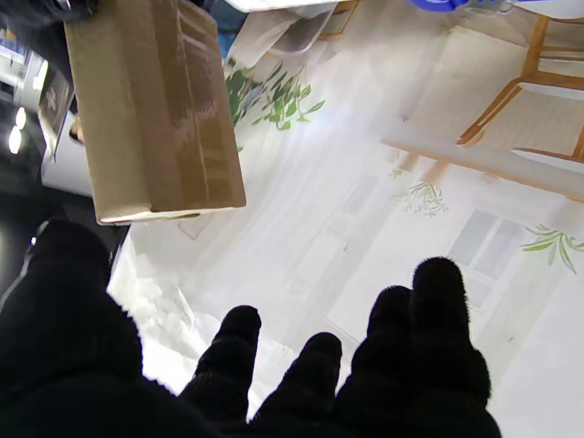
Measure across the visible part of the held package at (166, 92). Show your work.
Actual size ≈ 8.7 cm
Endpoints: (79, 107), (224, 83)
Size in the image = √((224 - 79)² + (107 - 83)²) = 147 px
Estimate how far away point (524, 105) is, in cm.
60.7
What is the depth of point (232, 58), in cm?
98.7
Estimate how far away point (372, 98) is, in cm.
74.3
